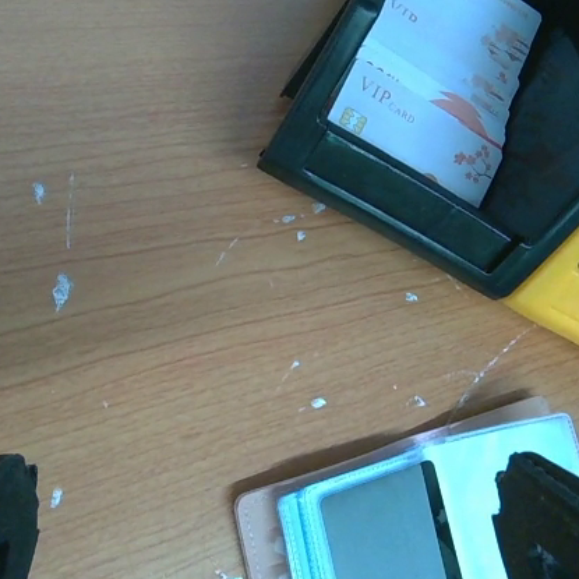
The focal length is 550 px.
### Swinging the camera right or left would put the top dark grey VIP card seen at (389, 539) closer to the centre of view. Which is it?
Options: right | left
right

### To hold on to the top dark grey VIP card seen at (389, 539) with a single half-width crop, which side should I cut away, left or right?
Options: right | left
left

